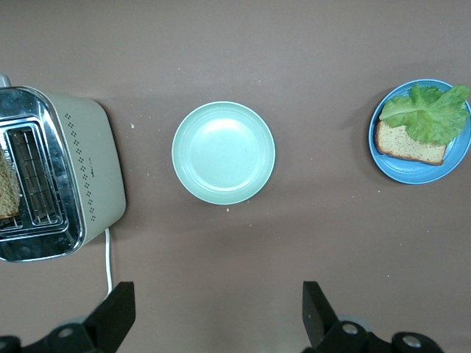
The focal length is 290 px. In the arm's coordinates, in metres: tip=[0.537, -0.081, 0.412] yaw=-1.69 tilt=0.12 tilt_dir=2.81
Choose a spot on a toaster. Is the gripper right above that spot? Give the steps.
Toaster: at (57, 143)
Where the gripper would land: (237, 169)
Offset right in the image ≈ -0.241 m
Offset up in the image ≈ 0.071 m
Image right, in the arm's axes = (cos(yaw), sin(yaw)) = (cos(-1.69), sin(-1.69)) = (-0.119, -0.993)
Image up, in the arm's axes = (-sin(yaw), cos(yaw)) = (0.993, -0.119)
Move = offset right × image right + offset up × image up = -0.241 × (-0.119, -0.993) + 0.071 × (0.993, -0.119) = (0.099, 0.231) m
Target = tip + move = (0.537, -0.081) + (0.099, 0.231) = (0.636, 0.150) m
Distance to move = √(0.099² + 0.231²) = 0.251 m
Lined up (within 0.02 m)? 0.251 ≥ 0.02, so no
